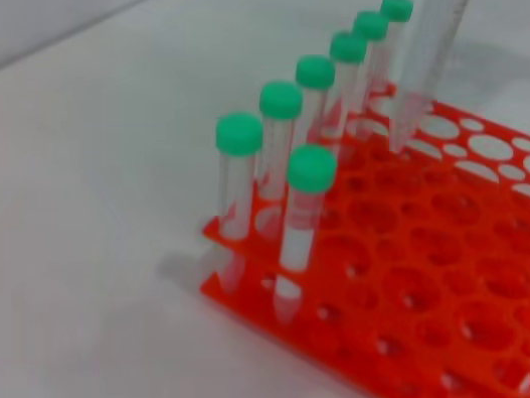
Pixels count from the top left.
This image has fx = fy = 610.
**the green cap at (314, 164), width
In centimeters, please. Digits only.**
1.9

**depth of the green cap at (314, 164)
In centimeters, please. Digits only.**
25.2

